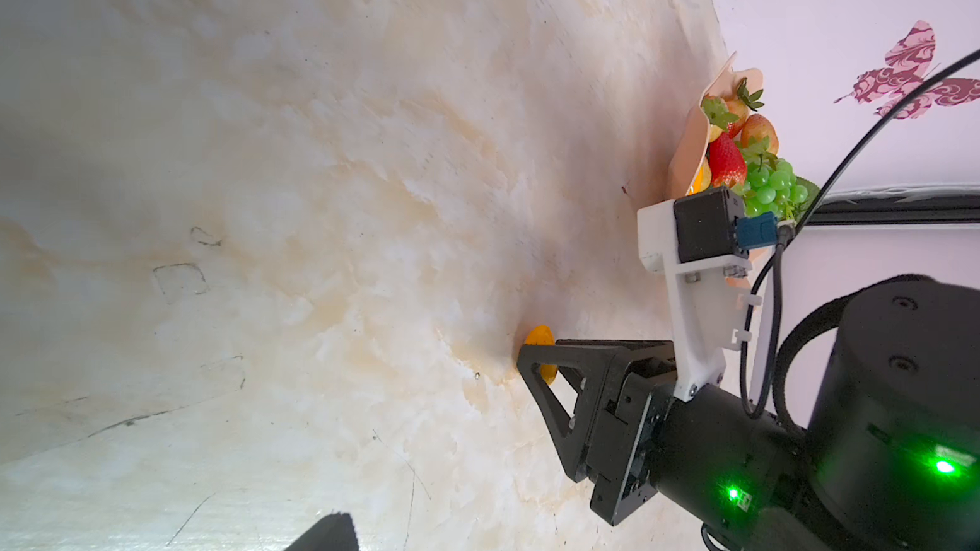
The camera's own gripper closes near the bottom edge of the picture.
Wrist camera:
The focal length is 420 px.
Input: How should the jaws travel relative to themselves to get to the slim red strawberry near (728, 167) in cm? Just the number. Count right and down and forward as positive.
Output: (16.9, -1.3, 34.5)
